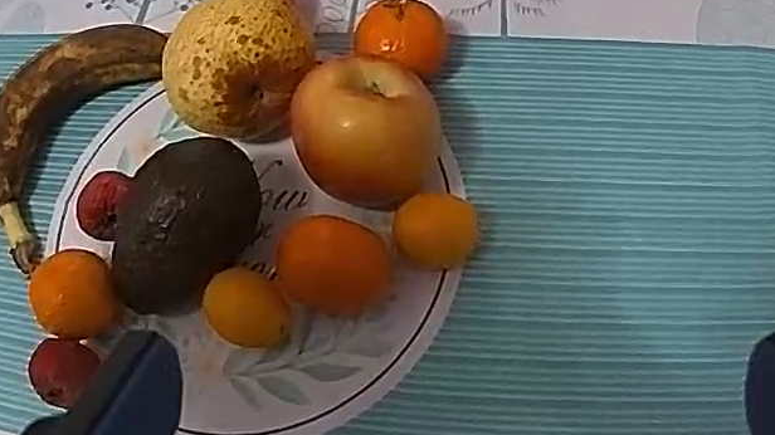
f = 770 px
- If the photo were rotated 360 degrees, which side would the browned banana end up on, left or right?
- Left
- To touch the yellow pear and then the browned banana, should the gripper travel to the left or right?
- Left
- If you stuck a marker halfway between the apple and the avocado, which side of the marker would the avocado be on, right or left?
- Left
- To reach the apple starting at the yellow pear, which would be the wrong way to move in the image, left or right?
- Left
- Gust hitting the avocado on its centre-facing side: would it move right or left in the photo?
- Left
